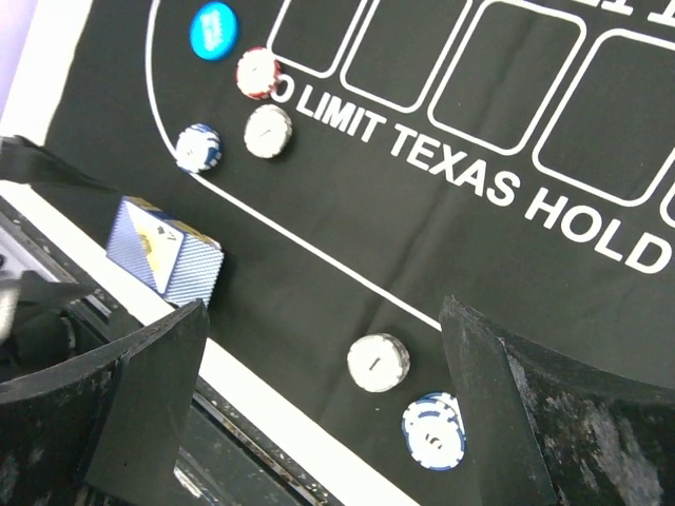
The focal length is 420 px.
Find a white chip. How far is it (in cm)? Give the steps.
Position in the image: (258, 69)
Opposite edges: (258, 47), (258, 98)
Apparent size = 98 - 47 = 51 px
Actual size: about 4.3 cm
Depth = focal length * actual size / apparent size = 420 * 4.3 / 51 = 35.4 cm
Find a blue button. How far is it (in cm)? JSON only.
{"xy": [214, 31], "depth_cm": 37.2}
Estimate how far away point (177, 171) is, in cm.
39.6
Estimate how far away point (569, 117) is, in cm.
26.2
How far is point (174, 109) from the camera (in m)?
0.398
